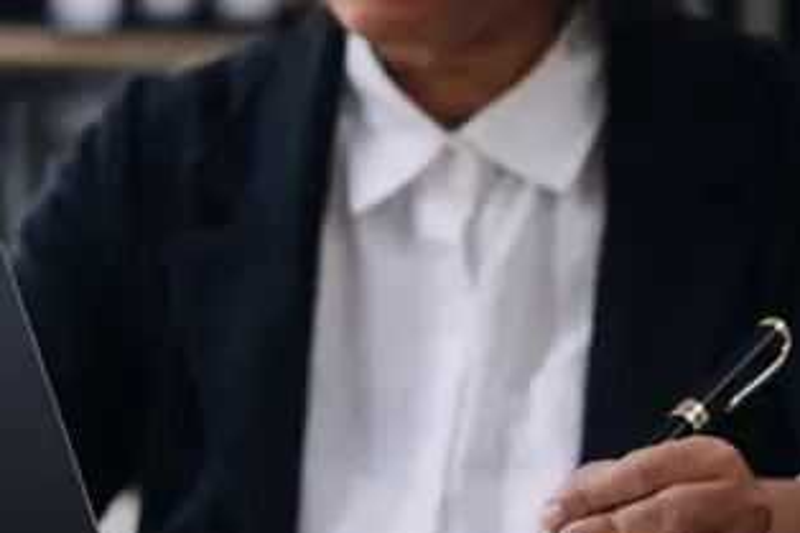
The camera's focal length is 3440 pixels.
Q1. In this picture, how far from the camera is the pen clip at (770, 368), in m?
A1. It's about 1.341 m away.

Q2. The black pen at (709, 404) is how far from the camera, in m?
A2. That's 1.336 m.

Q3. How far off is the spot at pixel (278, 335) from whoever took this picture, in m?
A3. The camera is 1.693 m from the spot at pixel (278, 335).

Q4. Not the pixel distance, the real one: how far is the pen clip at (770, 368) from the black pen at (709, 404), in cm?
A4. It's about 2.8 cm.

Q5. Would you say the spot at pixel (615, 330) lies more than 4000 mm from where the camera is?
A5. no

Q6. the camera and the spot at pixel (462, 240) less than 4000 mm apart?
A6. yes

